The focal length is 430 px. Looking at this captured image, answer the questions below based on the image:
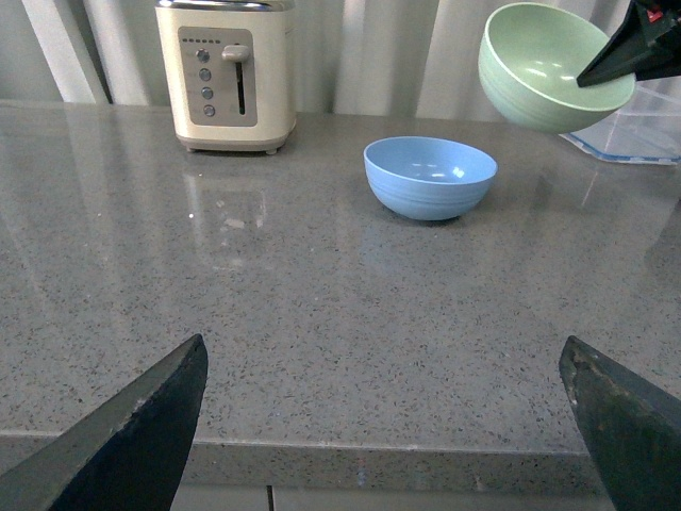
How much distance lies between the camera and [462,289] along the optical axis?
34.2 centimetres

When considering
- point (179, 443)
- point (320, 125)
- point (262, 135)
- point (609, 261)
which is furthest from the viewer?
point (320, 125)

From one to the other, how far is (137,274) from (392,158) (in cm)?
29.1

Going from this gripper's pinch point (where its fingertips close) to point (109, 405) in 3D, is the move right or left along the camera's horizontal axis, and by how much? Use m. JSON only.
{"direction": "left", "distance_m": 0.049}

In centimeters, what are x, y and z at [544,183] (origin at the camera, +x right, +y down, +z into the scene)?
(26.5, -10.2, 54.8)

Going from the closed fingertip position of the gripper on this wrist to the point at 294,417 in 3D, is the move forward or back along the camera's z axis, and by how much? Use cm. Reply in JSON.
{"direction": "forward", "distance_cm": 13.1}

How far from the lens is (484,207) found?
18.61 inches

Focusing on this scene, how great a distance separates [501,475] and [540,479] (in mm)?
22

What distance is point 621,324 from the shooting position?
0.314 meters

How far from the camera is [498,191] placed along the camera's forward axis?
0.514 meters

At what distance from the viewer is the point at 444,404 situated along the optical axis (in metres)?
0.246

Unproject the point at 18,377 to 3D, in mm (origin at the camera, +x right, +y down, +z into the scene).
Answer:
(-189, 68, 248)

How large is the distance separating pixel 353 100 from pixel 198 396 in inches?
29.56

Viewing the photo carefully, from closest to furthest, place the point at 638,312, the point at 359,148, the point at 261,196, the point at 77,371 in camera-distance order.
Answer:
the point at 77,371
the point at 638,312
the point at 261,196
the point at 359,148

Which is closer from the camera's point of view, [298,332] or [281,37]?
[298,332]

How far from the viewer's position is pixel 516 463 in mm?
224

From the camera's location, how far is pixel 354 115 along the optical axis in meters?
0.781

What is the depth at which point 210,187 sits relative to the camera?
19.05 inches

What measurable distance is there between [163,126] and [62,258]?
15.37 inches

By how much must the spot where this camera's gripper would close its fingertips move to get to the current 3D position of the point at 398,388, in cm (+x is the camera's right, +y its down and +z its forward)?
(2.6, 5.4, 15.2)

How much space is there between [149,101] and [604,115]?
0.728 meters

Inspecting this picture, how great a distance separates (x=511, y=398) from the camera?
0.251 m

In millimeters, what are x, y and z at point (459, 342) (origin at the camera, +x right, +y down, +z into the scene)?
(81, 55, 289)

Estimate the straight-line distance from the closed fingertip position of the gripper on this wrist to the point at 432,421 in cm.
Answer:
15.6

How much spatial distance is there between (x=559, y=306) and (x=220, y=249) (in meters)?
0.284

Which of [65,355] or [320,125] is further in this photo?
[320,125]

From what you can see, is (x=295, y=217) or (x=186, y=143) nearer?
(x=295, y=217)
